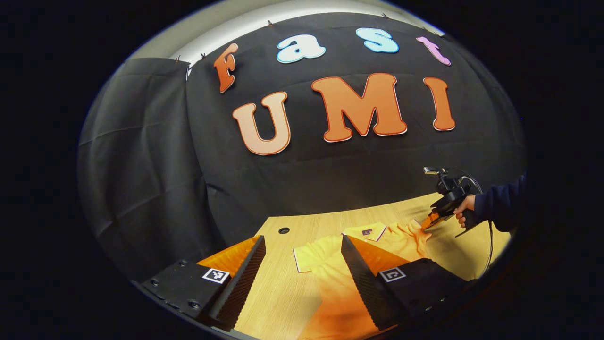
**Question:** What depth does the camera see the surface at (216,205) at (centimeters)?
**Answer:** 50.2

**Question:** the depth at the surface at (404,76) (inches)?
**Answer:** 9.2

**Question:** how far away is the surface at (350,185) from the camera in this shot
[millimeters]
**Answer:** 384

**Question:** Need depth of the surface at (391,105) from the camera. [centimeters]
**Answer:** 27.6

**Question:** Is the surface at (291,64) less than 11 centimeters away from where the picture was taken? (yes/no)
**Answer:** No.

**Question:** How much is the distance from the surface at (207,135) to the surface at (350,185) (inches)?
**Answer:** 18.8

